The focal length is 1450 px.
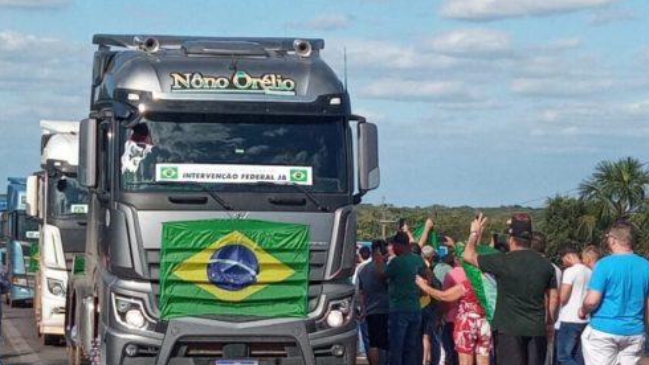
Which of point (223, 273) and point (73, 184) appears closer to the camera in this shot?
point (223, 273)

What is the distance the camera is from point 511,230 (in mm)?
12988

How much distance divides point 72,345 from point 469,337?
592cm

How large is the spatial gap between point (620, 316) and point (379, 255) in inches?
234

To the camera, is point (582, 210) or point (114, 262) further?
point (582, 210)

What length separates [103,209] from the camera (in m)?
15.2

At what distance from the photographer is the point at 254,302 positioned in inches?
570

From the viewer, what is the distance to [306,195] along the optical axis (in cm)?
1452

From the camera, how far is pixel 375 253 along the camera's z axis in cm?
1789

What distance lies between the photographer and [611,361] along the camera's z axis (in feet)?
40.0

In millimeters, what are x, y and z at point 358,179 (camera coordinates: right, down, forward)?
(342, -33, 14751)

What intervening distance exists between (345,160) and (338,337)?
5.90 feet

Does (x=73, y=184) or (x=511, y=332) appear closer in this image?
(x=511, y=332)

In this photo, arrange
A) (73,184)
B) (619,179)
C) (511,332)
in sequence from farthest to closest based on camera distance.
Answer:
(619,179) → (73,184) → (511,332)

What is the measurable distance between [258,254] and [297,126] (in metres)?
1.37

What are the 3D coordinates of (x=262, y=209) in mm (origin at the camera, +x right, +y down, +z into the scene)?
(-610, 269, 14388)

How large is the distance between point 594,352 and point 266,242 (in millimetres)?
3668

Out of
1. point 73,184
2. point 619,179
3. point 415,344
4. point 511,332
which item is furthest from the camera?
point 619,179

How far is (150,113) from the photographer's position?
47.3ft

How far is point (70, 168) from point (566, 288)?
10.5 metres

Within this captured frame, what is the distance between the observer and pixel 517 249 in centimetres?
1303

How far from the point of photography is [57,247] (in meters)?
25.3

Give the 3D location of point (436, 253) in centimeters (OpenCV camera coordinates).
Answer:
(157, 99, 2037)
